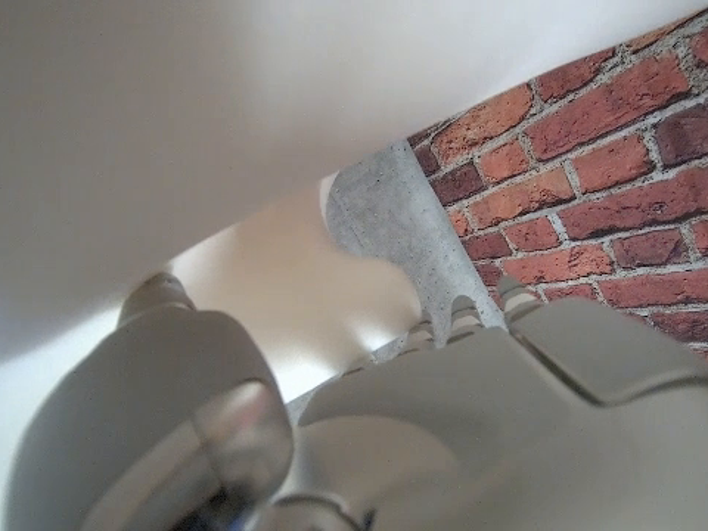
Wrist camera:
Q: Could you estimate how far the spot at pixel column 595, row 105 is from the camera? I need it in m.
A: 0.443 metres.
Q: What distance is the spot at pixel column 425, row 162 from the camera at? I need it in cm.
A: 68.6 centimetres.
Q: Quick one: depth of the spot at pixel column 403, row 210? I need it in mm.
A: 778 millimetres.
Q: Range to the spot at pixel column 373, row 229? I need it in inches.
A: 28.9 inches.
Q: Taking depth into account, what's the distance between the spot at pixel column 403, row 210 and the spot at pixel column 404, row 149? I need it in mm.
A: 127 millimetres.
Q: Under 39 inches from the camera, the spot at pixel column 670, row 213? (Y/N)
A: Y.
